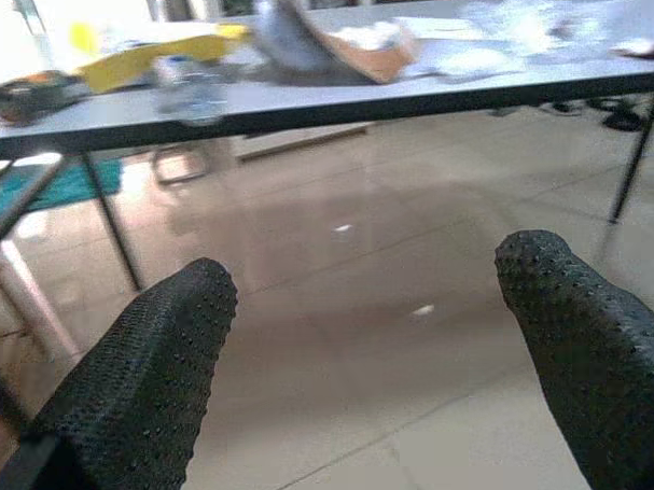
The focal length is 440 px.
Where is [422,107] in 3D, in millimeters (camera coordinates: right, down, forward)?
(93, -134, 428)

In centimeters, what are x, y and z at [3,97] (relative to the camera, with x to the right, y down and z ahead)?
(-27.7, -12.7, 38.3)

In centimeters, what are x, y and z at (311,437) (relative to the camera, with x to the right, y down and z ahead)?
(-2.9, 36.9, 85.2)

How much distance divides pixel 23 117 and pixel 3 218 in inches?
15.14

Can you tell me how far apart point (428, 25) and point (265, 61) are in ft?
0.619

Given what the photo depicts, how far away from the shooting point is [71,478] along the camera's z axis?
0.450ft

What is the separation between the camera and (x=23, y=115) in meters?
0.395

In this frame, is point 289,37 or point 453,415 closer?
point 289,37

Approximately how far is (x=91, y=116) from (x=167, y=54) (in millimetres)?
112

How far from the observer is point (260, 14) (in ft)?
1.439

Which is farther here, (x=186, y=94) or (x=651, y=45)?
(x=651, y=45)

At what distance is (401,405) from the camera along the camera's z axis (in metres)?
0.895

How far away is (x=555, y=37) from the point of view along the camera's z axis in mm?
494

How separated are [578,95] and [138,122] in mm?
433

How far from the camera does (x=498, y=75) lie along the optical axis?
451 mm

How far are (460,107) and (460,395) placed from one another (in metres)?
0.659

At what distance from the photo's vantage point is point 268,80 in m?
0.461

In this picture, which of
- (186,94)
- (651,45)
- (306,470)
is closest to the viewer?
(186,94)

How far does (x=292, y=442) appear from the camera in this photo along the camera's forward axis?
0.848 m

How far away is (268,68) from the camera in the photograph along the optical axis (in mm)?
487

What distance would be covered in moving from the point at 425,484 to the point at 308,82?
699 millimetres

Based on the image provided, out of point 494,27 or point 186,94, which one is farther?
point 494,27

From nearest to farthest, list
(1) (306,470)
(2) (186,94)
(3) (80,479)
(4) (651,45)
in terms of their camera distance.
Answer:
(3) (80,479) < (2) (186,94) < (4) (651,45) < (1) (306,470)
